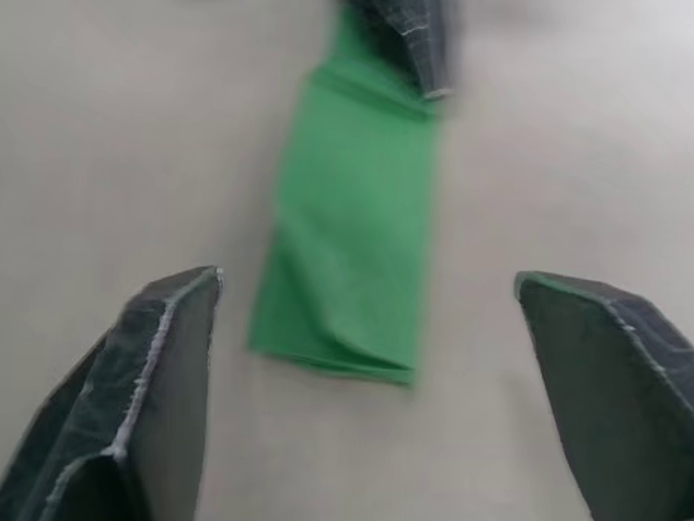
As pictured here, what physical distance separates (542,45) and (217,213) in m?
0.110

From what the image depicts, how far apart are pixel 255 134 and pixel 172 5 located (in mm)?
51

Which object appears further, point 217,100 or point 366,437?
point 217,100

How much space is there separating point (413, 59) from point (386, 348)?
78 mm

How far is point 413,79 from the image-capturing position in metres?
0.152

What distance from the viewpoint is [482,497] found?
0.108m

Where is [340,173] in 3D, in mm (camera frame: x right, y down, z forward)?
(-1, -20, 134)

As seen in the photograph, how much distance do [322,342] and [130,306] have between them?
42mm

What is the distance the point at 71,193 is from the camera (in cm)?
12.4

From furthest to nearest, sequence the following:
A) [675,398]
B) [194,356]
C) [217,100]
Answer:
[217,100]
[194,356]
[675,398]

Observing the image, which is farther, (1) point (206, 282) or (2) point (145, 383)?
(1) point (206, 282)

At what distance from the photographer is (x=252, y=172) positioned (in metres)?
0.134

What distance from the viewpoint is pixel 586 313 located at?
0.085 metres

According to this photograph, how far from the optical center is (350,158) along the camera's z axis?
0.450ft

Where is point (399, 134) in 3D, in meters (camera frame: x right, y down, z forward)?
(0.013, -0.031, 0.144)

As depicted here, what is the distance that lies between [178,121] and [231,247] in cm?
3.7

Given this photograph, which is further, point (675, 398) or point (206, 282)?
point (206, 282)

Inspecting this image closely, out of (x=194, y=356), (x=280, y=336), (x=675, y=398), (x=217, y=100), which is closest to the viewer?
(x=675, y=398)

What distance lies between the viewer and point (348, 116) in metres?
0.144

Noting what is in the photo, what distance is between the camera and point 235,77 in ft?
0.485

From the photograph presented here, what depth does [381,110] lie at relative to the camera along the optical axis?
14.7 cm

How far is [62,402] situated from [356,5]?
0.129 m

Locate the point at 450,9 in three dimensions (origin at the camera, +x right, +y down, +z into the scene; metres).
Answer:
(0.031, -0.076, 0.173)
